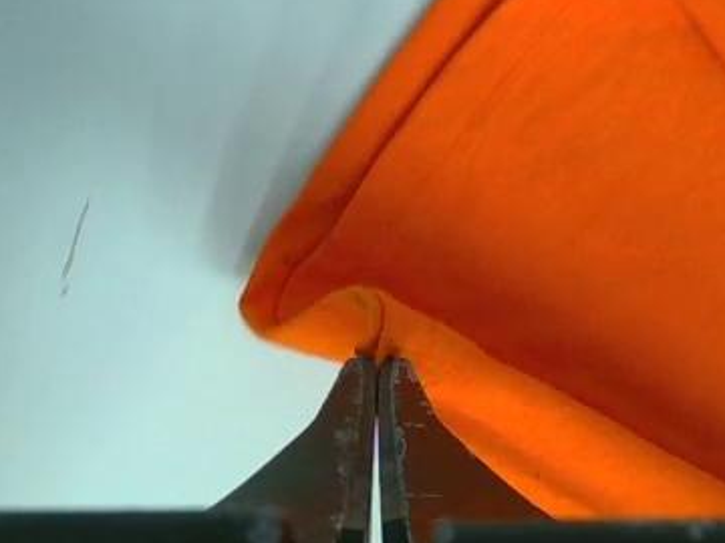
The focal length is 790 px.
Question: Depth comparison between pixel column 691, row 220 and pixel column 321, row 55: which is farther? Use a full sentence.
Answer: Between pixel column 691, row 220 and pixel column 321, row 55, the more distant from the lens is pixel column 691, row 220.

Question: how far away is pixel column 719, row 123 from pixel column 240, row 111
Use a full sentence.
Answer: The direct distance between pixel column 240, row 111 and pixel column 719, row 123 works out to 13.9 cm.

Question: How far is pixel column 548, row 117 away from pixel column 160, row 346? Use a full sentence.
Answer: Taking depth into account, pixel column 548, row 117 and pixel column 160, row 346 are 12.1 cm apart.

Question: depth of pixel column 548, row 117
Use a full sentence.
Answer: The depth at pixel column 548, row 117 is 21.0 cm.

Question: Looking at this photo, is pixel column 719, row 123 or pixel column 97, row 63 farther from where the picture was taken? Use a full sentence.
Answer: Comparing how far pixel column 719, row 123 and pixel column 97, row 63 are from the camera, the farther is pixel column 719, row 123.

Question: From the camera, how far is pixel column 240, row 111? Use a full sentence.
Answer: Pixel column 240, row 111 has a depth from the camera of 19.5 cm.

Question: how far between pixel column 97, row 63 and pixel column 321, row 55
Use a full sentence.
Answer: The 3D distance between pixel column 97, row 63 and pixel column 321, row 55 comes to 5.2 cm.

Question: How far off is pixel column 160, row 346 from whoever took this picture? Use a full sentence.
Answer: The z-distance from the camera to pixel column 160, row 346 is 20.9 cm.

